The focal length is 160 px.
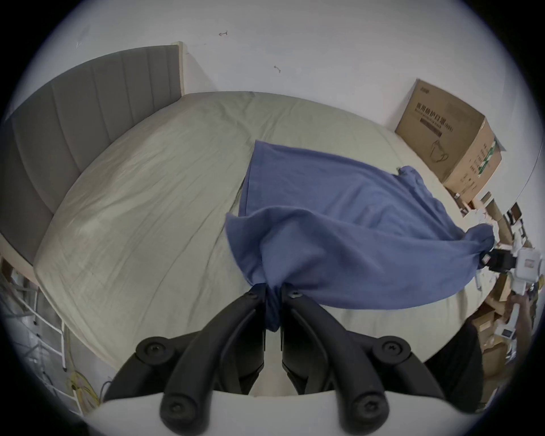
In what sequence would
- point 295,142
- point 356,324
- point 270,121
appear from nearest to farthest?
point 356,324, point 295,142, point 270,121

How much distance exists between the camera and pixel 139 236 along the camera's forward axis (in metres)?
0.182

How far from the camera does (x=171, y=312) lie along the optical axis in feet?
0.451

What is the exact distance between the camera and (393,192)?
31.1cm

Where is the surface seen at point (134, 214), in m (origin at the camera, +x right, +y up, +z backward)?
(-0.223, 0.006, -0.200)

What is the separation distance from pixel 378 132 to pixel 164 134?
3.147 ft

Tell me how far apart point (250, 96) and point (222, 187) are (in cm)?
70.7

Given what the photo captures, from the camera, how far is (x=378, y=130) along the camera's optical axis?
2.265 feet

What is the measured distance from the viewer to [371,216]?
0.820ft

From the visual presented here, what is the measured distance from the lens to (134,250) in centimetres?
16.8

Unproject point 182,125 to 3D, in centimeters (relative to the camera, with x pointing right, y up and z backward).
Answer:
(-28.0, 28.8, -39.8)

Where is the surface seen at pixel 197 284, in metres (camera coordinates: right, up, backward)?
(-0.086, -0.076, -0.163)

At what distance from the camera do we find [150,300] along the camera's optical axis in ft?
0.455

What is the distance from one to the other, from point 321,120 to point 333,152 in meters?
0.265

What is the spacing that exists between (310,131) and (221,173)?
1.078 feet

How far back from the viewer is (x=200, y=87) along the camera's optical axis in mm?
725

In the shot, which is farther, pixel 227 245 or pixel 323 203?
pixel 323 203

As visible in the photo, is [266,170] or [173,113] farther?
[173,113]

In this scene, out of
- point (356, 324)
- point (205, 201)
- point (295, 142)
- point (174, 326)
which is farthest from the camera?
point (295, 142)

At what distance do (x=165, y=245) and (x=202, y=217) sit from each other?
0.217ft

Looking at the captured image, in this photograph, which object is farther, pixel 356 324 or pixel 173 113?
pixel 173 113

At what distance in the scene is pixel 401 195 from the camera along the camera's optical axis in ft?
0.992

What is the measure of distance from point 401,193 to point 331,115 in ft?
1.823
